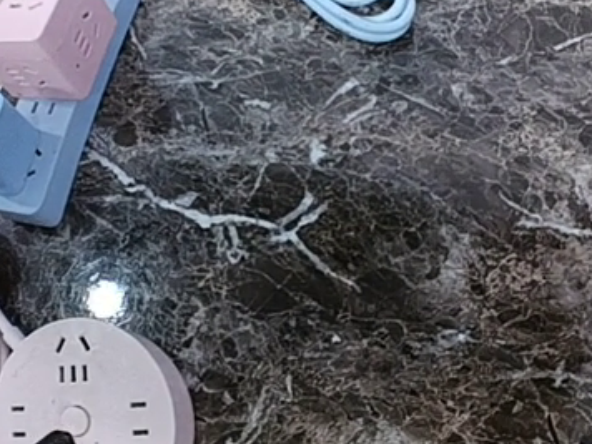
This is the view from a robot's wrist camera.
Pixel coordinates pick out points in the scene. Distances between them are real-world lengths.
- need distance the spot at <509, 436> to the spot at <544, 333>
- 2.1 inches
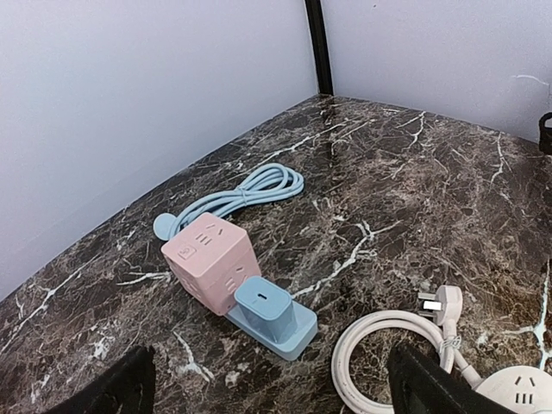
- need distance the spot at <57, 159> to the spot at <515, 318>
- 25.5 inches
